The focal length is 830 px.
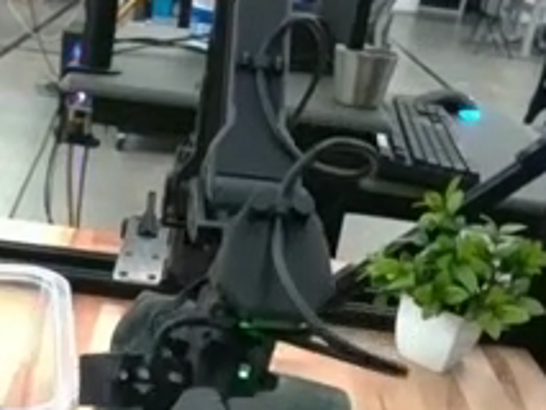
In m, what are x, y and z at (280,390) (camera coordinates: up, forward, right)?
(-0.151, 0.670, 0.005)

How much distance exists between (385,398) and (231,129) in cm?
37.1

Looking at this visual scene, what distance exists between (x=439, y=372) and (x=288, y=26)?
1.376 ft

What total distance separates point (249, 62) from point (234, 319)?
0.505 ft

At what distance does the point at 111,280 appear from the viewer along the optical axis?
84.3 centimetres

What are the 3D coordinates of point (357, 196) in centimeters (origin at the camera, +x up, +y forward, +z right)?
(1.0, 116.6, 11.0)

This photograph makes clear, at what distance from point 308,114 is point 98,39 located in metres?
0.309

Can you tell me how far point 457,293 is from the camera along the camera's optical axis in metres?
0.774

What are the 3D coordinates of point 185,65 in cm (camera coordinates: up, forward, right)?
(20.4, 124.4, -13.3)

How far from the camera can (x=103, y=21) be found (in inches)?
45.60

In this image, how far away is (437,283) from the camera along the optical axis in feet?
2.578

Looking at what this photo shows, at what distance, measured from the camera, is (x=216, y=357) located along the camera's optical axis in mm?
473

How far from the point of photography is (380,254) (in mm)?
826

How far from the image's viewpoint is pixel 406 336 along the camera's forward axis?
31.84 inches

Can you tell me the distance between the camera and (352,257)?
3.751 feet

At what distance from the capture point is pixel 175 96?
3.670 feet
